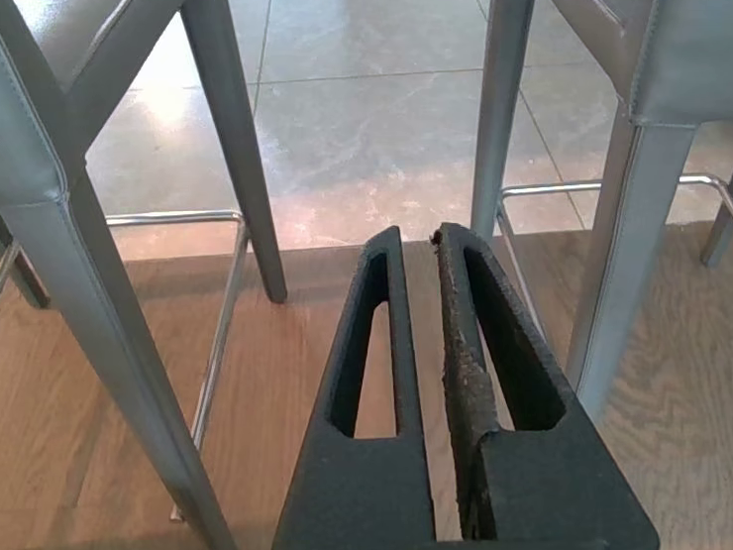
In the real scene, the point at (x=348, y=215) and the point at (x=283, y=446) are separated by 462 mm, point to point.
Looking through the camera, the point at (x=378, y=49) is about 1617 mm away.
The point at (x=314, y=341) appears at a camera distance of 953 mm.
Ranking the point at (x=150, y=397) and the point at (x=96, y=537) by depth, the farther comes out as the point at (x=96, y=537).
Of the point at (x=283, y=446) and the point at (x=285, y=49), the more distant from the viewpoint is the point at (x=285, y=49).
